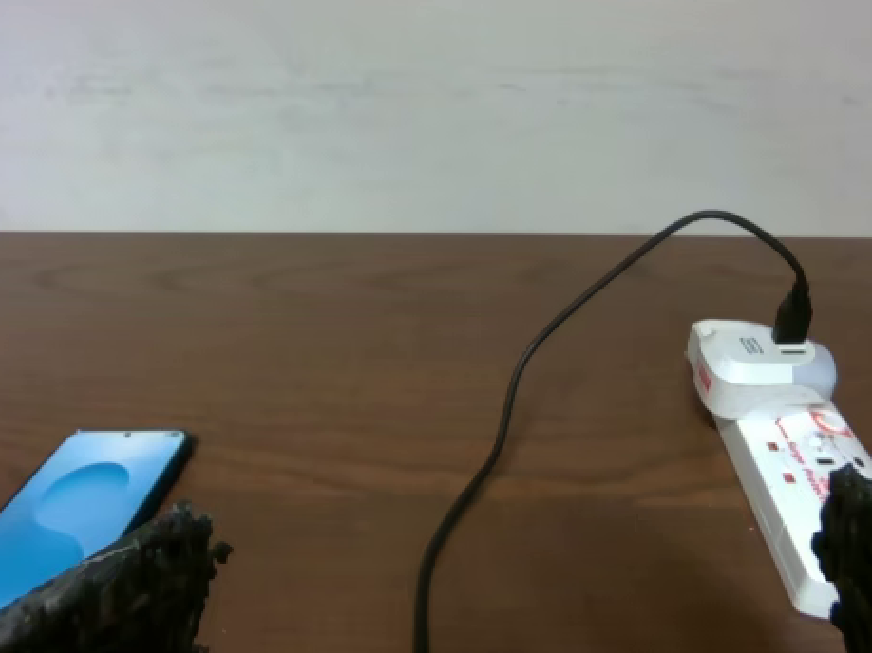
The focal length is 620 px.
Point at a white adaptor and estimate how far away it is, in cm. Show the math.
Pixel: (764, 382)
Opposite edges: (739, 479), (850, 430)
Size in the image = √((850 - 739)² + (479 - 430)²) = 121 px
Physical size ≈ 6.6 cm
Distance = focal length × physical size / size in the image = 620 × 6.6 / 121 = 33.8 cm
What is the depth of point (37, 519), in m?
0.306
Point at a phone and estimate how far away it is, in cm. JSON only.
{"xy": [101, 483], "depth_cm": 32.6}
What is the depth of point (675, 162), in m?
0.578
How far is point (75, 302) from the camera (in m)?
0.515
